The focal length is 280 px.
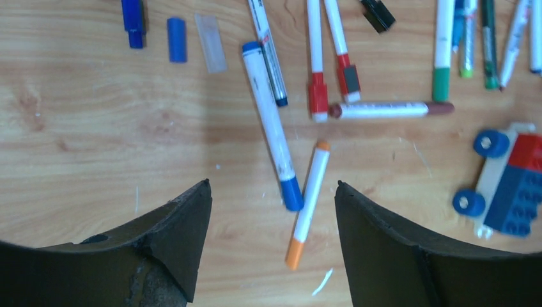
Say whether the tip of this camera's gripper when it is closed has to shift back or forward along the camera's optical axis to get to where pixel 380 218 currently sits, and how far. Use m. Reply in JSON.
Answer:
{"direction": "back", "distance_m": 0.053}

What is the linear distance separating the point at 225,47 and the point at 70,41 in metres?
0.108

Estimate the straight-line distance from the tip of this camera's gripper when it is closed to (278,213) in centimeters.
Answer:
11.1

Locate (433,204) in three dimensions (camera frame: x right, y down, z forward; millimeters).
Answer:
(167, 52, 291)

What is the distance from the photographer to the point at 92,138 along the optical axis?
0.209 meters

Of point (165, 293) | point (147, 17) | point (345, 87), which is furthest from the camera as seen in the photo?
point (345, 87)

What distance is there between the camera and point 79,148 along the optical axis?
0.208 meters

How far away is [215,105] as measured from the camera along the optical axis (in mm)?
223

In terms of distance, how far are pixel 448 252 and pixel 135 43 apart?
21.7cm

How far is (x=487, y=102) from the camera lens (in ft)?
0.913

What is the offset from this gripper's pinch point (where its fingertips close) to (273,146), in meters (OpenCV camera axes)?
(-0.001, -0.026, 0.078)

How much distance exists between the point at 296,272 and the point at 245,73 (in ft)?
0.634

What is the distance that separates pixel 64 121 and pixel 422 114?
0.298m

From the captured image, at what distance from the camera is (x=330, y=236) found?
10.70 inches

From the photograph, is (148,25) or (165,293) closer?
(165,293)

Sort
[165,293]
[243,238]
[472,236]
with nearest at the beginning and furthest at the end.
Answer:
[165,293] → [243,238] → [472,236]

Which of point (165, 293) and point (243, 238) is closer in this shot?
point (165, 293)

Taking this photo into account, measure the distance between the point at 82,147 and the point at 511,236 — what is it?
45.6cm

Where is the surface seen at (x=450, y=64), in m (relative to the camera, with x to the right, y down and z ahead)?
(0.167, -0.087, 0.260)

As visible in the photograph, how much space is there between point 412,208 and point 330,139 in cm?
12.1

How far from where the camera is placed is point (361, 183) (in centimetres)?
26.7

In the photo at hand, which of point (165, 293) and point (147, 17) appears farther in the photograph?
point (147, 17)

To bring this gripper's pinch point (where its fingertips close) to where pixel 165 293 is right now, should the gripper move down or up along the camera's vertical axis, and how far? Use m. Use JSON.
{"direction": "down", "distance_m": 0.025}

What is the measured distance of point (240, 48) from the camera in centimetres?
21.8

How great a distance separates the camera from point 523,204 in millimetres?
253

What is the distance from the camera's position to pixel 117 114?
0.209 m

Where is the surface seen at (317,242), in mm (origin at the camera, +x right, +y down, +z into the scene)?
(40, 85, 270)
